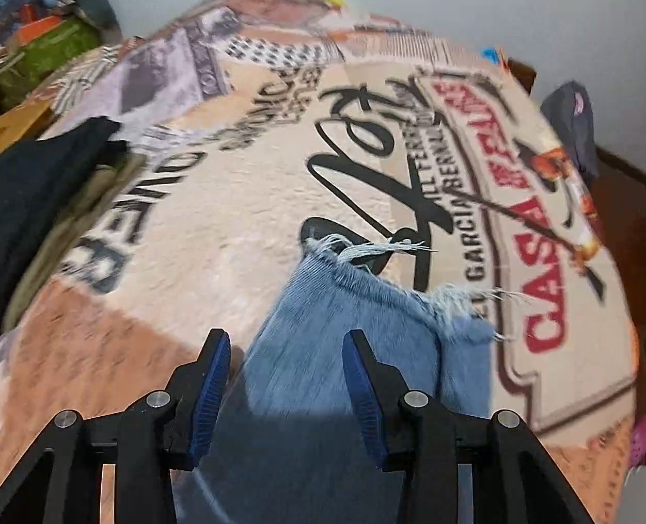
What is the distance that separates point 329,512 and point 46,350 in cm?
16.9

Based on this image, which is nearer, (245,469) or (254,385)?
(245,469)

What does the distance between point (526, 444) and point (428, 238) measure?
0.128m

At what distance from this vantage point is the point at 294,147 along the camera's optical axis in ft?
0.651

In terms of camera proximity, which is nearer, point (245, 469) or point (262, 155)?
point (245, 469)

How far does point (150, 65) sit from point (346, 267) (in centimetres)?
44.2

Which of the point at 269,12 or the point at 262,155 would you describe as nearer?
the point at 262,155

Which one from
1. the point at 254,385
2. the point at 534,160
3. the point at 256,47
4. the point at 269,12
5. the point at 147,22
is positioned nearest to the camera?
the point at 254,385

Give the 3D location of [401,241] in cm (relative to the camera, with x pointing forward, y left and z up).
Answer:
(17.1, -4.3, 1.1)

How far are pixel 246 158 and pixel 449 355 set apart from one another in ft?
0.538

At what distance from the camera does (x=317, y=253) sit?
6.22 inches

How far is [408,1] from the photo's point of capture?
88.8cm

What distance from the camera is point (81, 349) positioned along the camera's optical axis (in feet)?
0.433

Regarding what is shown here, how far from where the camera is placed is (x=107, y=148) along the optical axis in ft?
0.734

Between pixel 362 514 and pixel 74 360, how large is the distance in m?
0.162

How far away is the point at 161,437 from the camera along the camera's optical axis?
0.204ft

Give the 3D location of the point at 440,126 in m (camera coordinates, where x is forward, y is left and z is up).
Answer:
(0.218, -0.092, 0.103)

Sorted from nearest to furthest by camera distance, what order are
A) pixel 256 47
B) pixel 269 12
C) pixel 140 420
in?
1. pixel 140 420
2. pixel 256 47
3. pixel 269 12

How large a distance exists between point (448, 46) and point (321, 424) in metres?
0.448

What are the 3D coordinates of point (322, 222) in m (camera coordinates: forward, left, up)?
(0.170, 0.000, 0.021)

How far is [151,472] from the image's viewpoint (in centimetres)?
4.9

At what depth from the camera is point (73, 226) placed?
0.610ft

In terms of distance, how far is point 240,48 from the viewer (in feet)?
1.127
